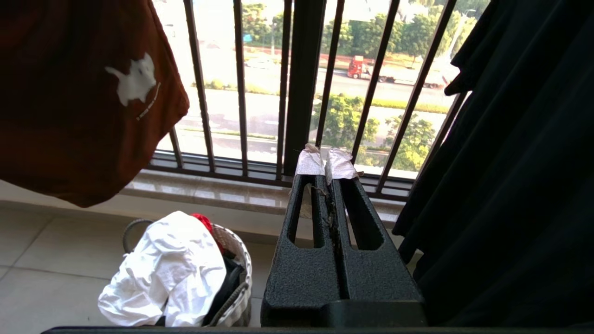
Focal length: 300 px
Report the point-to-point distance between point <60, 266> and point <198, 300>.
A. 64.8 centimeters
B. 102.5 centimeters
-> B
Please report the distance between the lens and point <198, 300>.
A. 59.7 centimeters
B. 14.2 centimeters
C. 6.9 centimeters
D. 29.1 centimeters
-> A
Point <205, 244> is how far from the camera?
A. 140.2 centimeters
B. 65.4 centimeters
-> B
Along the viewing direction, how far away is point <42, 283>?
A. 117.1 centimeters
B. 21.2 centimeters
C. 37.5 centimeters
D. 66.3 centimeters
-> A
